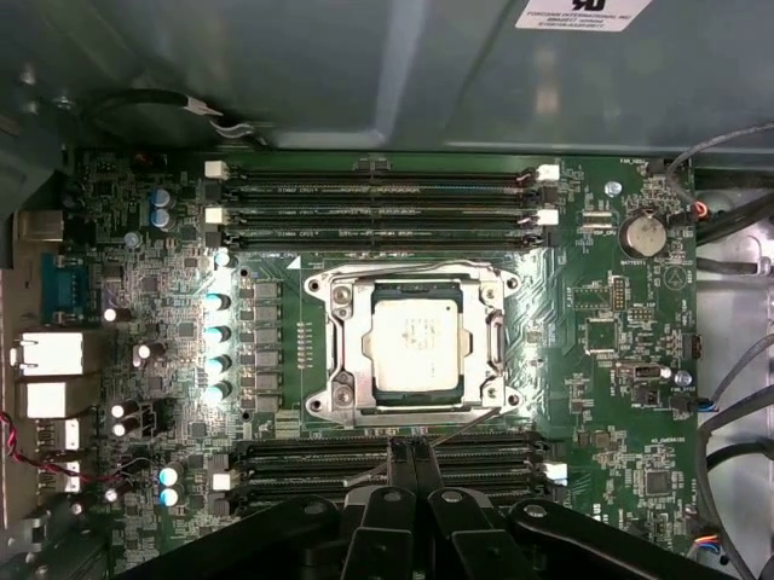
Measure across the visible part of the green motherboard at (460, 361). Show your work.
Physical size ≈ 28.2 cm
Endpoints: (115, 361), (694, 361)
Apparent size = 694 − 115 = 579 px
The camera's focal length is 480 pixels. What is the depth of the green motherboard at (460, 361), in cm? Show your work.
Depth = focal length × physical size / apparent size = 480 × 28.2 / 579 = 23.4 cm
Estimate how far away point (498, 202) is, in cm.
22.8
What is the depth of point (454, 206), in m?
0.23
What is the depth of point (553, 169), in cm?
21.7
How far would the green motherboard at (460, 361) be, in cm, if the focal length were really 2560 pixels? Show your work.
Depth = focal length × physical size / apparent size = 2560 × 28.2 / 579 = 124.7 cm
